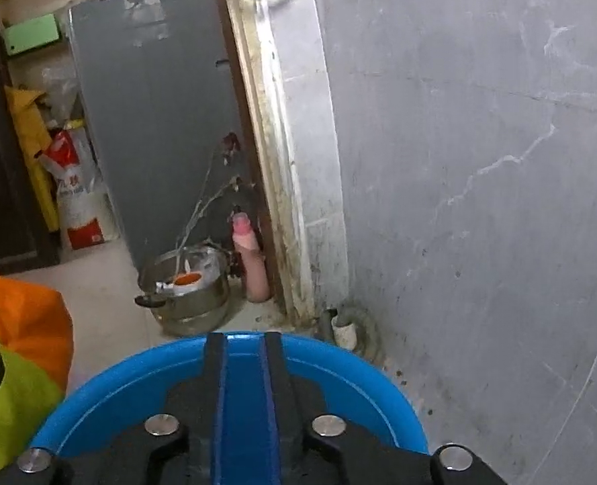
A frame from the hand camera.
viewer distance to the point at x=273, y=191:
0.852 m
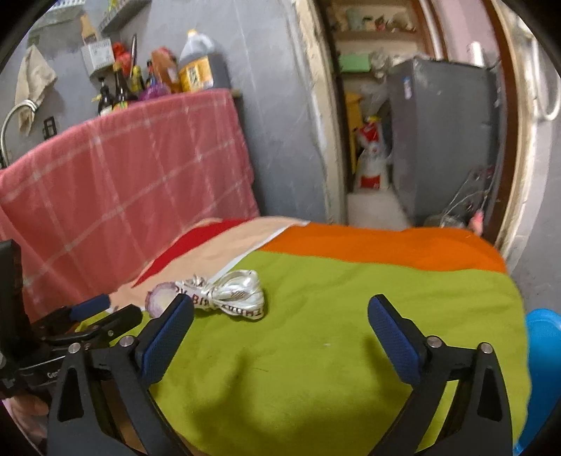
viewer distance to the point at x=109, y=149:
0.219 m
